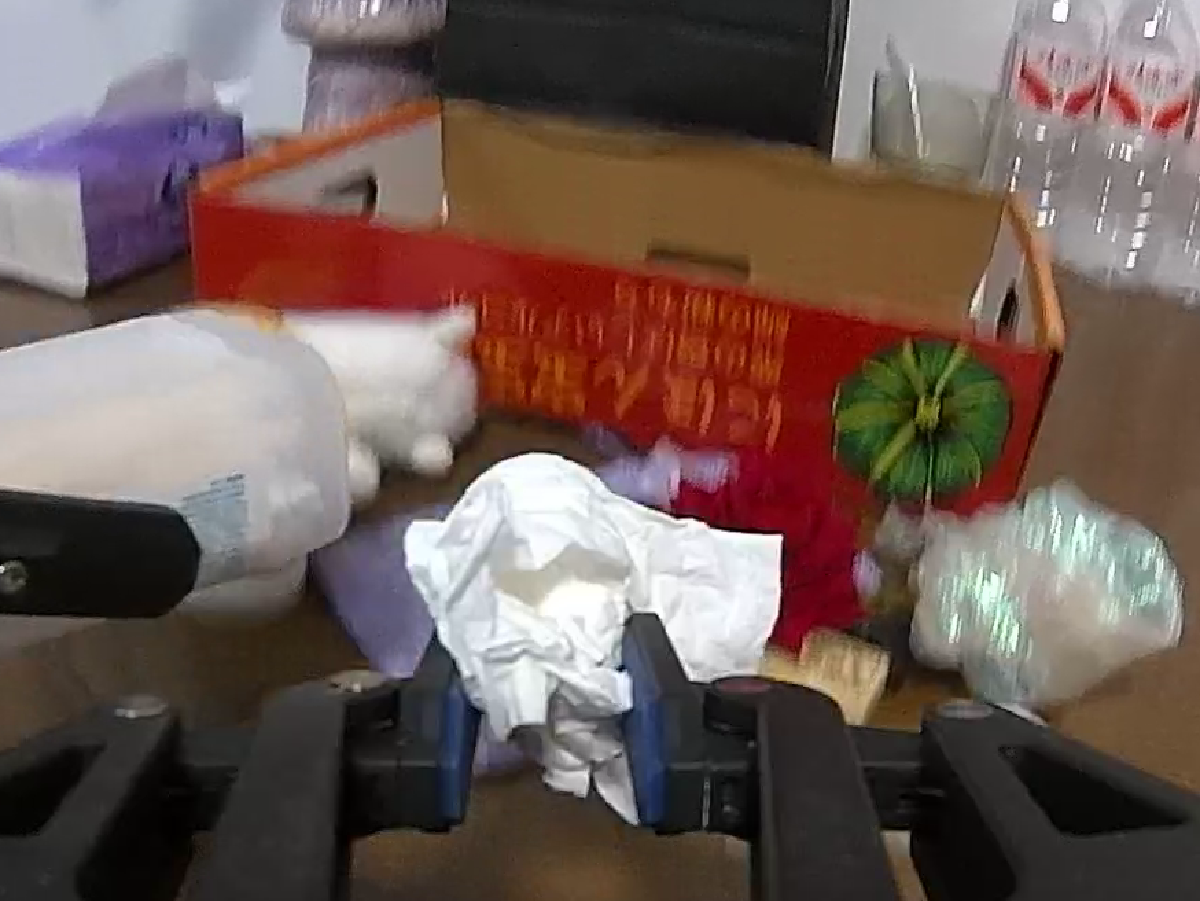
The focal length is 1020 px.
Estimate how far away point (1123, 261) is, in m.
0.603
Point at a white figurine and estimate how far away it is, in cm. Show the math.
Position in the image: (404, 370)
Edges: (376, 314), (435, 475)
Apparent span = sqrt((435 - 376)^2 + (475 - 314)^2) = 171 px
Actual span: about 5.6 cm
Depth = focal length * actual span / apparent span = 1020 * 5.6 / 171 = 33.4 cm
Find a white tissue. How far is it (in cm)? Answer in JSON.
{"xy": [533, 574], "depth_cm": 12.9}
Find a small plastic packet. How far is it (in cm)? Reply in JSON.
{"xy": [1044, 594], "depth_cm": 22.5}
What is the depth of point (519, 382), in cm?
36.3
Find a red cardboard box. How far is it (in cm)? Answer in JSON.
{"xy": [655, 283], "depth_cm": 32.7}
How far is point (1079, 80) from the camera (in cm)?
55.2
